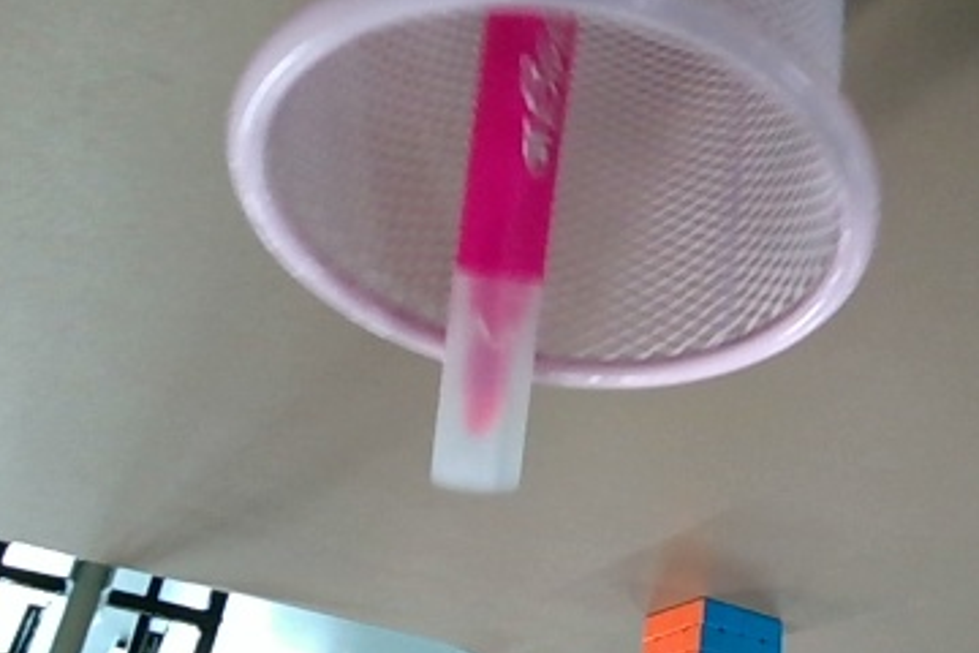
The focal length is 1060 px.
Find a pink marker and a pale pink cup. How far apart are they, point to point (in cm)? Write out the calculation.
Pink marker: pixel (523, 104), depth ≈ 14.0 cm
Pale pink cup: pixel (727, 131), depth ≈ 18.9 cm
Offset in the image plane ≈ 3.3 cm
Depth offset = 18.9 - 14.0 = 4.9 cm
Straight-line distance = √(offset in the image plane² + depth offset²) = √(3.3² + 4.9²) = 5.9 cm
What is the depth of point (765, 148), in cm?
17.7
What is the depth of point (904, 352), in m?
0.338
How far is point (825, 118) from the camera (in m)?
0.122
